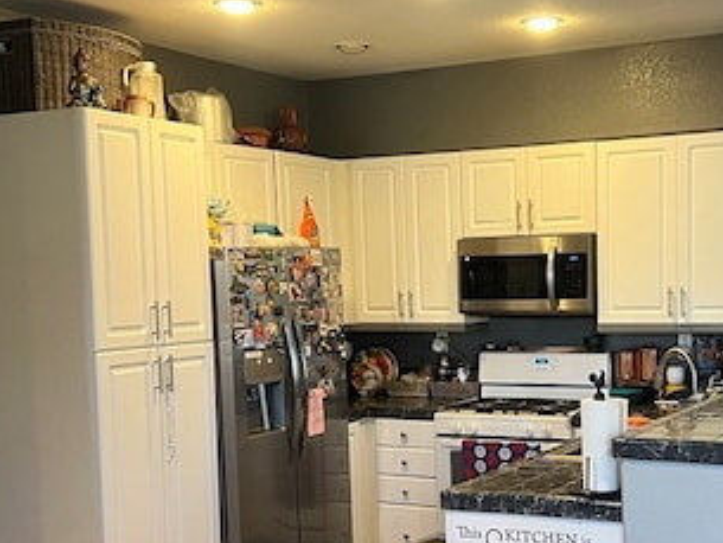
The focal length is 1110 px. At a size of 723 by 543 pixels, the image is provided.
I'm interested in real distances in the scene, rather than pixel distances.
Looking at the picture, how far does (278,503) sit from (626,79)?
260 cm

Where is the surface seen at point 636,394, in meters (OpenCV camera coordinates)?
(1.34, 0.60, 5.30)

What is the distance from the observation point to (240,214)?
17.3 ft

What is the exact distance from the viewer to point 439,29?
496 centimetres

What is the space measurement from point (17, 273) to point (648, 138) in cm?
280

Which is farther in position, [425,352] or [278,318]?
[425,352]

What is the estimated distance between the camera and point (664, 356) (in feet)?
17.4

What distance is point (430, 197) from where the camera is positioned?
5.81m

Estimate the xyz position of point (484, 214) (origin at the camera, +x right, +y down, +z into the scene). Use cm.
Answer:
(63, -29, 565)

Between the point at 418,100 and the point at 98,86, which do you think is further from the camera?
the point at 418,100

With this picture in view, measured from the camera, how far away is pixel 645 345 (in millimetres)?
5465

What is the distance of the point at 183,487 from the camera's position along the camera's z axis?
14.6 feet

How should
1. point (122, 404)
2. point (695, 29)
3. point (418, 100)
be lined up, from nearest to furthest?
point (122, 404)
point (695, 29)
point (418, 100)

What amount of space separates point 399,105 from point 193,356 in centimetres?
212

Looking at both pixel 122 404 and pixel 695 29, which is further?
pixel 695 29

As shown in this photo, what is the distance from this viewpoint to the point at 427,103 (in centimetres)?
594

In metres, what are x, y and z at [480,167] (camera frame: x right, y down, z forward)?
(0.60, -0.52, 5.67)

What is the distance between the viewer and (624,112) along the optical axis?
5.39 meters

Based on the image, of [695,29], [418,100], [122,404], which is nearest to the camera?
[122,404]

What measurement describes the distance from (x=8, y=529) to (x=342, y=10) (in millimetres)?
2396

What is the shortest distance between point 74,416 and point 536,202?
249cm

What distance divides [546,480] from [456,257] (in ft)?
8.01

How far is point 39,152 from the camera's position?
164 inches
